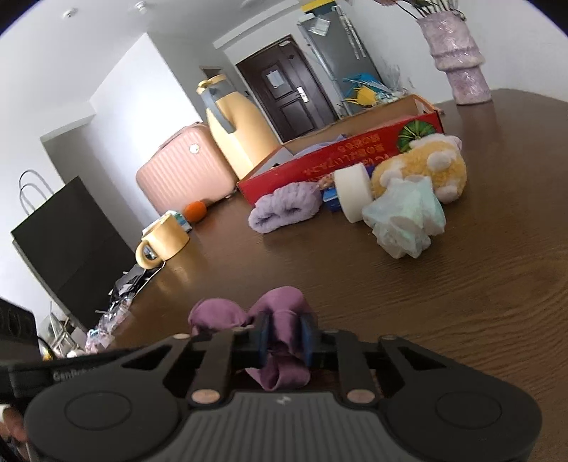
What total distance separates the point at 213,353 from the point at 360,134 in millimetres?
323

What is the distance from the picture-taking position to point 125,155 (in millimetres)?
2956

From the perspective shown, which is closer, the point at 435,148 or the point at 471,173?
the point at 435,148

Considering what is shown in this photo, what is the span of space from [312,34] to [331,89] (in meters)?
1.833

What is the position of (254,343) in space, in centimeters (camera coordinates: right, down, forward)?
(-1.3, 3.6, 10.5)

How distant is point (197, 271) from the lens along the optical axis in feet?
1.375

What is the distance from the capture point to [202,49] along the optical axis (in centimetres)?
304.5

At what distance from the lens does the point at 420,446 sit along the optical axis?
39 millimetres

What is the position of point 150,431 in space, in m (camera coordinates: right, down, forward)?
(-0.030, 0.039, 0.043)

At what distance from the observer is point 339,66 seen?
2417 millimetres

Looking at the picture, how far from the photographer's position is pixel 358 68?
2377 mm

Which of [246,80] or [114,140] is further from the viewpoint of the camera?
[246,80]

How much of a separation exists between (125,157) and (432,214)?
385.4 cm

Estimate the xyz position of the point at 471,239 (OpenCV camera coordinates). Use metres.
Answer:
(0.151, -0.013, 0.175)

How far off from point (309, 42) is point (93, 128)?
10.263 feet

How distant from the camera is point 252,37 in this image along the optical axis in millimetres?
3528

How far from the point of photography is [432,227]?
6.92 inches

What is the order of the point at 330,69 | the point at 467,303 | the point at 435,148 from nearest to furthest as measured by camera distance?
the point at 467,303 → the point at 435,148 → the point at 330,69

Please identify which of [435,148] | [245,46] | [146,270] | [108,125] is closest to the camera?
[435,148]

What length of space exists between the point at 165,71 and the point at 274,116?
2557 mm

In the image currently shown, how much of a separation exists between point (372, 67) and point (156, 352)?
10.812 feet

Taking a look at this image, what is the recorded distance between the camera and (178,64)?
2428 millimetres

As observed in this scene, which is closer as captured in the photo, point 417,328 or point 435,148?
point 417,328
